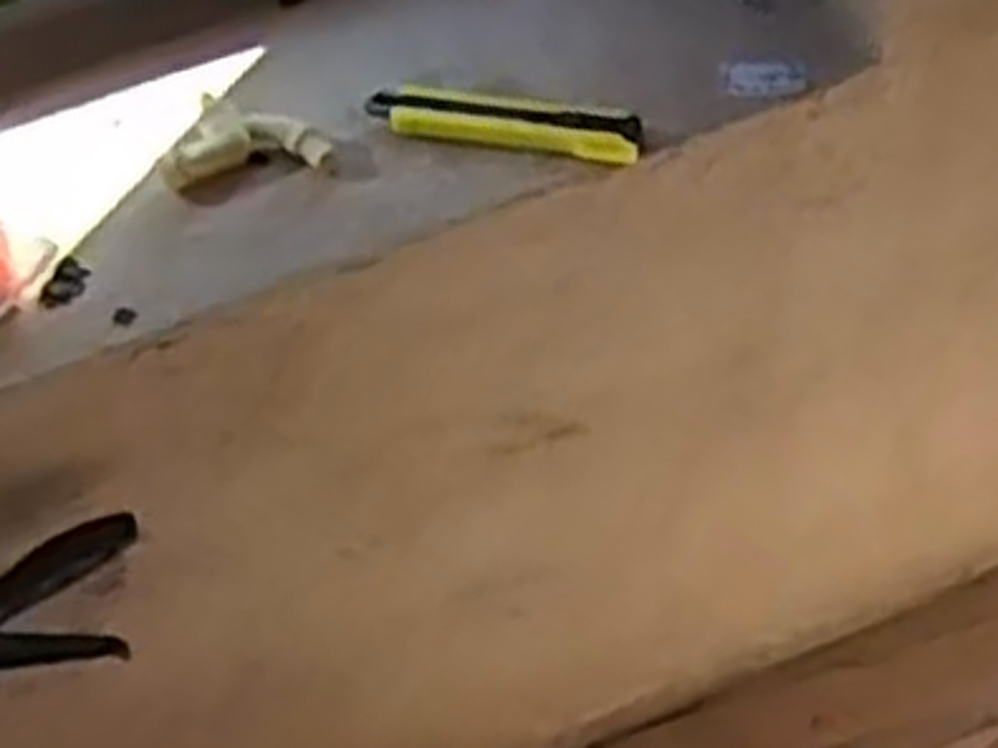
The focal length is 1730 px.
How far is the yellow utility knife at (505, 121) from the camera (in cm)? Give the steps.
Opposite edges: (365, 104), (642, 142)
True span across the view ≈ 15.7 cm
Span in pixels = √((642 - 365)² + (142 - 104)²) = 280 px
Depth = focal length × true span / span in pixels = 1730 × 15.7 / 280 = 97.0 cm
